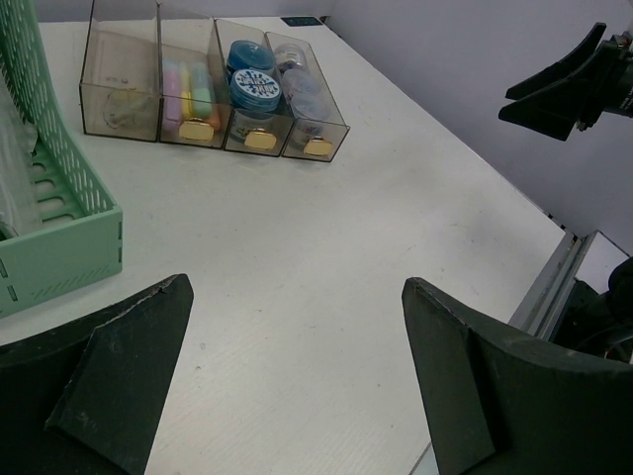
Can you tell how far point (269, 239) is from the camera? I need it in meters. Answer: About 0.443 meters
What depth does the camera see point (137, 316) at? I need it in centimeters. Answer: About 10.6 centimeters
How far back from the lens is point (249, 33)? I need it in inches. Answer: About 23.5 inches
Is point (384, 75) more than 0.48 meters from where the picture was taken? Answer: Yes
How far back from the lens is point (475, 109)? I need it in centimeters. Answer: About 78.9 centimeters
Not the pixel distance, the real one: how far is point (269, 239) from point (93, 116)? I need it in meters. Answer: About 0.233 meters
